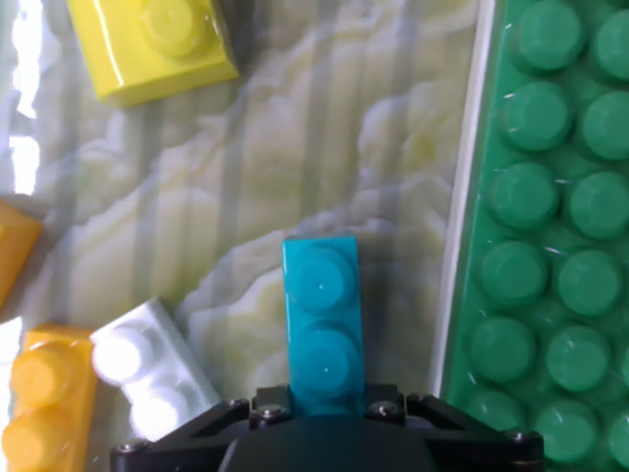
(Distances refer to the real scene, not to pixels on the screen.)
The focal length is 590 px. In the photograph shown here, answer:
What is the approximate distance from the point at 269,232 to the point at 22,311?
0.13m

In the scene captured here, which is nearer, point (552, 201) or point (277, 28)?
point (552, 201)

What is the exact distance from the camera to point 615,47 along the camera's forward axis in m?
0.23

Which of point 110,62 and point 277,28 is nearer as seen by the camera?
point 110,62

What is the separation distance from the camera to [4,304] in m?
0.30

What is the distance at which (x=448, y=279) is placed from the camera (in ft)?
0.96

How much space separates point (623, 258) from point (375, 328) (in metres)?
0.12

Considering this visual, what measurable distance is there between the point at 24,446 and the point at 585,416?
24.6 centimetres

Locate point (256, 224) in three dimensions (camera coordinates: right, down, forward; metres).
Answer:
(-0.029, -0.006, 0.299)

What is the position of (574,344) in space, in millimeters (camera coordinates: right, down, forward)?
(106, 44, 240)

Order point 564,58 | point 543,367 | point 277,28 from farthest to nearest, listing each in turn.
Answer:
point 277,28, point 543,367, point 564,58

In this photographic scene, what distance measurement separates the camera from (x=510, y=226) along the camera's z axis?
23.9 centimetres

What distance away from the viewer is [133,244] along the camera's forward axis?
11.84 inches

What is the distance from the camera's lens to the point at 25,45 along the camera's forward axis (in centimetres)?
29.2

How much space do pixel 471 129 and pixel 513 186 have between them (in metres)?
0.05

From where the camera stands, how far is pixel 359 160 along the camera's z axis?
0.29 m

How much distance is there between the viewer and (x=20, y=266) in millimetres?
300

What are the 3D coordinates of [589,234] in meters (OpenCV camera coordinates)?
(0.110, -0.001, 0.235)

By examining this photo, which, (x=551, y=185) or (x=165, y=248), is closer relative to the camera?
(x=551, y=185)

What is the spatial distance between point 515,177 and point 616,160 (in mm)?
41

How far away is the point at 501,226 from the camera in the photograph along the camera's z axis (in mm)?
243

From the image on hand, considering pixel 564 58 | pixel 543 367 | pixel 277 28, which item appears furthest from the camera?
pixel 277 28

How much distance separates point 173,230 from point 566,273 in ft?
0.61
